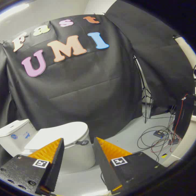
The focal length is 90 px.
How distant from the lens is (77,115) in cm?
78.9

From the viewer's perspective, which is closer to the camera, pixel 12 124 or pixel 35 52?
pixel 12 124

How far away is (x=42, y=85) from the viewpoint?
70.9 centimetres

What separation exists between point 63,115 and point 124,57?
93.3 cm

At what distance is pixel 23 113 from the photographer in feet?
1.991

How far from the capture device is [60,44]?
69.2cm

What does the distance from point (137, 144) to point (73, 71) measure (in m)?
0.830

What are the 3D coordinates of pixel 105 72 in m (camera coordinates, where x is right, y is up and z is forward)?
(0.079, 0.282, 0.804)

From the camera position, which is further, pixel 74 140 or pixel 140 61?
pixel 140 61

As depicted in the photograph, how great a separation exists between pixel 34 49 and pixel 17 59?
0.285 m

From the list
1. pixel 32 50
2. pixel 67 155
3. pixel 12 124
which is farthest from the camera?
pixel 32 50

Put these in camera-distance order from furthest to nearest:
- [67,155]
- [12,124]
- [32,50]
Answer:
[32,50]
[12,124]
[67,155]

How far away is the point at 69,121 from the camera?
780 mm

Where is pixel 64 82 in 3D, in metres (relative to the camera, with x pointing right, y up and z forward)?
(-0.299, 0.164, 0.750)

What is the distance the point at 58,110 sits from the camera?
755 mm

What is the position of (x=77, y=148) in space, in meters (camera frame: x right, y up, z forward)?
(-0.066, -0.221, 0.272)

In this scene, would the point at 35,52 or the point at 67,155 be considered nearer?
the point at 67,155

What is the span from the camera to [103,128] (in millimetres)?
833

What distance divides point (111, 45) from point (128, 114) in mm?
862

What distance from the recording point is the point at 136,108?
35.89 inches

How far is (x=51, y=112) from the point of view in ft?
2.441

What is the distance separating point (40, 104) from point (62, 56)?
0.591 meters

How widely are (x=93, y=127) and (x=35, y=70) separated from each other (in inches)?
35.43
